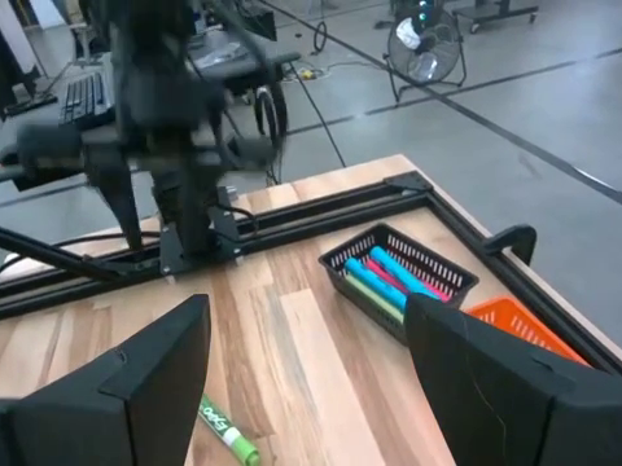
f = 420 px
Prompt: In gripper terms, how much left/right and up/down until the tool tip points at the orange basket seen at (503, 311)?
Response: right by 9.1 inches; down by 6.6 inches

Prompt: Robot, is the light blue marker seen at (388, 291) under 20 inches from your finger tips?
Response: yep

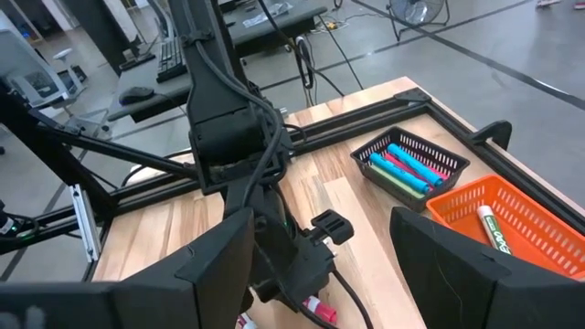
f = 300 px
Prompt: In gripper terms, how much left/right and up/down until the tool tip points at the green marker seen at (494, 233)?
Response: right by 10.1 inches; down by 6.5 inches

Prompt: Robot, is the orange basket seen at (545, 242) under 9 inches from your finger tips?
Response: nope

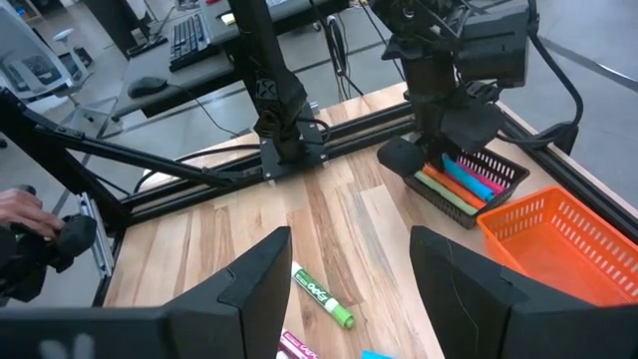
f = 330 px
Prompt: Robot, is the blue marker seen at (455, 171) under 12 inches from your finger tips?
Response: nope

